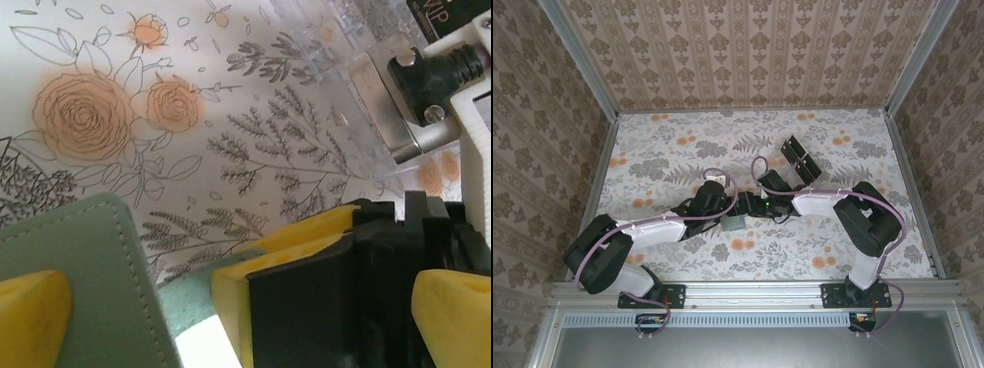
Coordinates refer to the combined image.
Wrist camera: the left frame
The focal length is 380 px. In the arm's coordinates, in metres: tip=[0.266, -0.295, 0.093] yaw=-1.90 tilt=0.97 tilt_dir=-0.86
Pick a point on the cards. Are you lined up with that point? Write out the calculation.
Cards: pixel (440, 5)
Where the gripper would land, going straight down: (140, 284)
Offset right in the image ≈ 0.160 m
Offset up in the image ≈ 0.171 m
Image right, in the arm's axes = (cos(yaw), sin(yaw)) = (cos(-1.90), sin(-1.90)) = (-0.323, -0.946)
Image up, in the arm's axes = (-sin(yaw), cos(yaw)) = (0.946, -0.323)
Move = offset right × image right + offset up × image up = 0.160 × (-0.323, -0.946) + 0.171 × (0.946, -0.323) = (0.110, -0.207) m
Goal = tip + move = (0.266, -0.295) + (0.110, -0.207) = (0.376, -0.502) m
Length of the move = √(0.110² + (-0.207)²) = 0.234 m
Lined up (within 0.02 m)? 0.234 ≥ 0.02, so no
